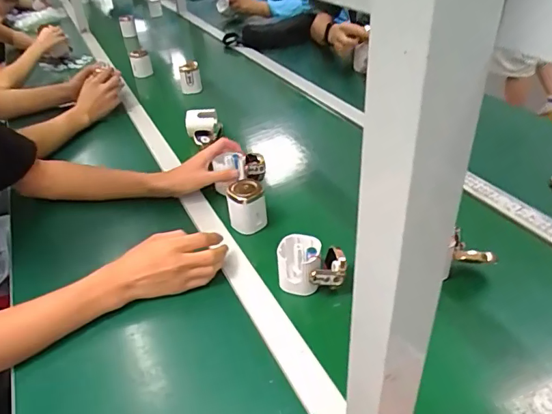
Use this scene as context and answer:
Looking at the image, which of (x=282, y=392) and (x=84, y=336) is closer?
(x=282, y=392)

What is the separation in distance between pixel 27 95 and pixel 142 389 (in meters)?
1.064

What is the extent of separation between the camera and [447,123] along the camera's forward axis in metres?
0.208

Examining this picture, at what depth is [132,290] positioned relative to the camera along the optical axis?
0.615 metres

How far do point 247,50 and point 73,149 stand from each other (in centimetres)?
81.1

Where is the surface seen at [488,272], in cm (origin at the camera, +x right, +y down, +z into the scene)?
(29.1, 9.1, 64.6)

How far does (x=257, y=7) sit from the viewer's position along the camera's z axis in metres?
1.931

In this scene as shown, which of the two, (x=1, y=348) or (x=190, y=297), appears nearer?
(x=1, y=348)

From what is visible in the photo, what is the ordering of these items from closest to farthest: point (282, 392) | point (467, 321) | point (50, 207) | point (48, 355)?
point (282, 392) < point (48, 355) < point (467, 321) < point (50, 207)

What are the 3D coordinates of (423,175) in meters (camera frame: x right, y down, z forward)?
(0.070, -0.015, 0.221)

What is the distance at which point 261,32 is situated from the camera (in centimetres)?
168.8

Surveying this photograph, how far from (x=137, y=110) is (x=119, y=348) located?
0.880 metres

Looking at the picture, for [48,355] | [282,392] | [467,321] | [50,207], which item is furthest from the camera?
[50,207]

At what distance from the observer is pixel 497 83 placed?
2.290 metres

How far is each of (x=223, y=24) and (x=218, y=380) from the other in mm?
1937

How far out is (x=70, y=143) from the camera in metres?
1.149

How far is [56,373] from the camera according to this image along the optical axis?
55.2cm

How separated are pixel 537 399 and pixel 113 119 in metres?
1.090

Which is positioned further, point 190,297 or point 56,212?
point 56,212

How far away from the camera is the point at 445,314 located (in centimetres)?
64.7

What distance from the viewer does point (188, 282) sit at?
636 mm

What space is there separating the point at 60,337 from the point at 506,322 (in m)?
0.596

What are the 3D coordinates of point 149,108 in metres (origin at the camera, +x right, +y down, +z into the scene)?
(-0.492, -0.382, 1.737)
